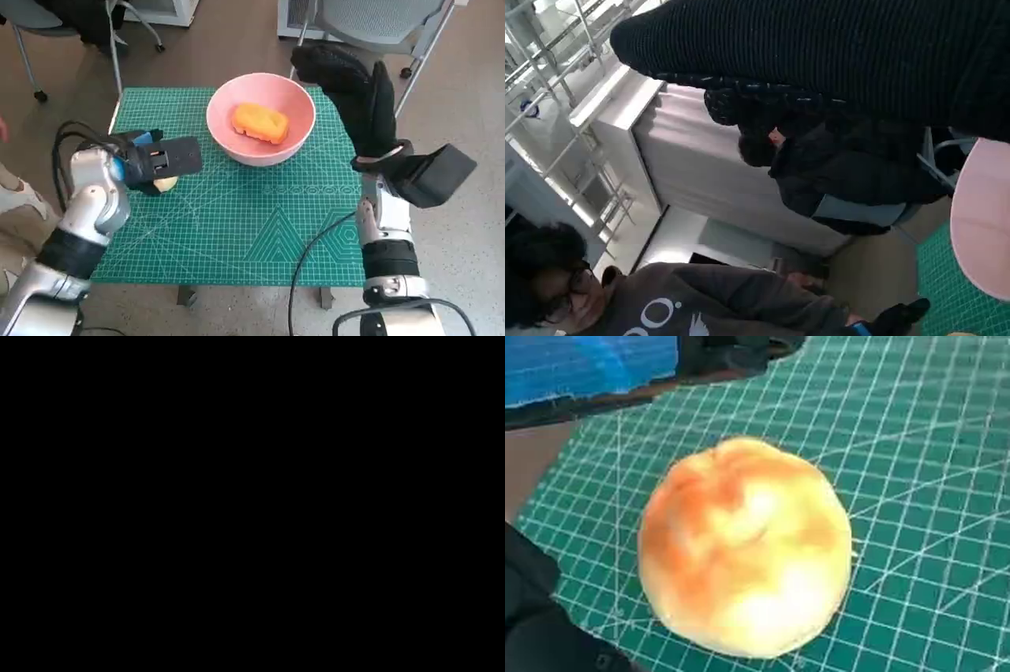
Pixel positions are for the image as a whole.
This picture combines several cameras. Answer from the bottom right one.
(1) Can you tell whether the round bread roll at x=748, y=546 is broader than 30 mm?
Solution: yes
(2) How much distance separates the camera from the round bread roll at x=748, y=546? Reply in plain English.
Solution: In this image, the depth of the round bread roll at x=748, y=546 is roughly 180 mm.
